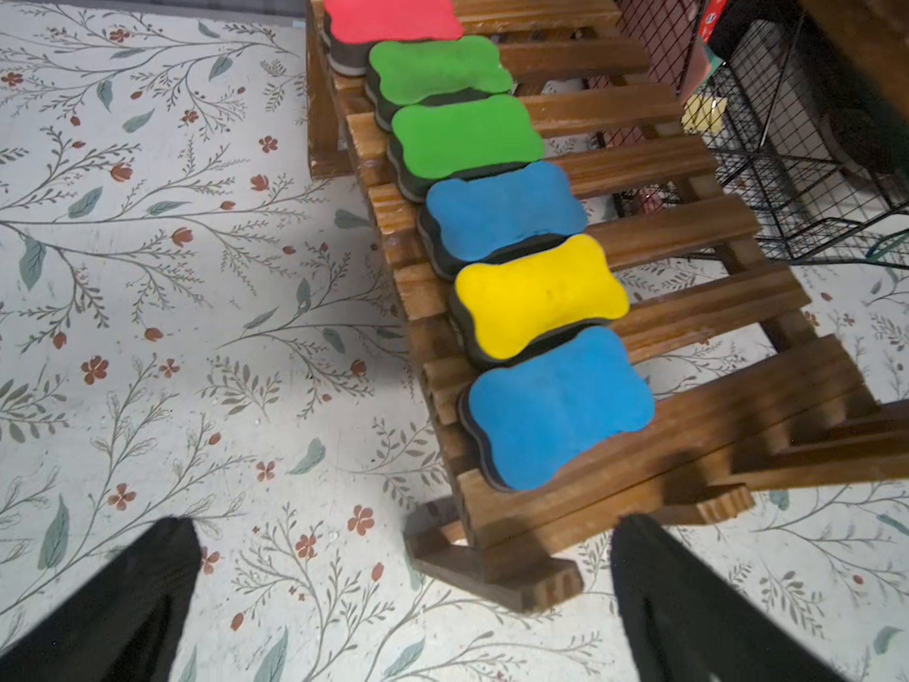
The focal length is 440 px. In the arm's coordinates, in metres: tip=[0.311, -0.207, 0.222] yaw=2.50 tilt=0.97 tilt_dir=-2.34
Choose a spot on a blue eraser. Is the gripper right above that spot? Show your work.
Blue eraser: at (544, 407)
Where the gripper would land: (339, 537)
Offset right in the picture: about 0.058 m
Offset up in the picture: about 0.037 m
Picture right, in the arm's axes = (cos(yaw), sin(yaw)) = (cos(2.50), sin(2.50)) = (-0.801, 0.598)
Picture up, in the arm's axes = (-sin(yaw), cos(yaw)) = (-0.598, -0.801)
Move = offset right * picture right + offset up * picture up = 0.058 * (-0.801, 0.598) + 0.037 * (-0.598, -0.801) = (-0.069, 0.005) m
New position = tip + move = (0.311, -0.207) + (-0.069, 0.005) = (0.242, -0.202) m
Distance to move = sqrt((-0.069)^2 + 0.005^2) = 0.069 m
Lined up (within 0.02 m)? 0.069 >= 0.02, so no
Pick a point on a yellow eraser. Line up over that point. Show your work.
Yellow eraser: at (526, 297)
Where the gripper would land: (339, 537)
Offset right in the picture: about 0.058 m
Offset up in the picture: about 0.077 m
Picture right, in the arm's axes = (cos(yaw), sin(yaw)) = (cos(2.50), sin(2.50)) = (-0.801, 0.598)
Picture up, in the arm's axes = (-sin(yaw), cos(yaw)) = (-0.598, -0.801)
Move = offset right * picture right + offset up * picture up = 0.058 * (-0.801, 0.598) + 0.077 * (-0.598, -0.801) = (-0.093, -0.027) m
New position = tip + move = (0.311, -0.207) + (-0.093, -0.027) = (0.218, -0.234) m
Distance to move = sqrt((-0.093)^2 + (-0.027)^2) = 0.097 m
Lined up already (within 0.02 m)? 0.097 >= 0.02, so no
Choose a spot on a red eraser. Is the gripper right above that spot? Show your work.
Red eraser: at (374, 16)
Where the gripper would land: (339, 537)
Offset right in the picture: about -0.006 m, ignoring height (the point only appears right of the landing spot because of the viewpoint)
Offset up in the picture: about 0.220 m
Picture right, in the arm's axes = (cos(yaw), sin(yaw)) = (cos(2.50), sin(2.50)) = (-0.801, 0.598)
Picture up, in the arm's axes = (-sin(yaw), cos(yaw)) = (-0.598, -0.801)
Move = offset right * picture right + offset up * picture up = -0.006 * (-0.801, 0.598) + 0.220 * (-0.598, -0.801) = (-0.127, -0.180) m
New position = tip + move = (0.311, -0.207) + (-0.127, -0.180) = (0.184, -0.387) m
Distance to move = sqrt((-0.127)^2 + (-0.180)^2) = 0.220 m
Lined up (within 0.02 m)? 0.220 >= 0.02, so no
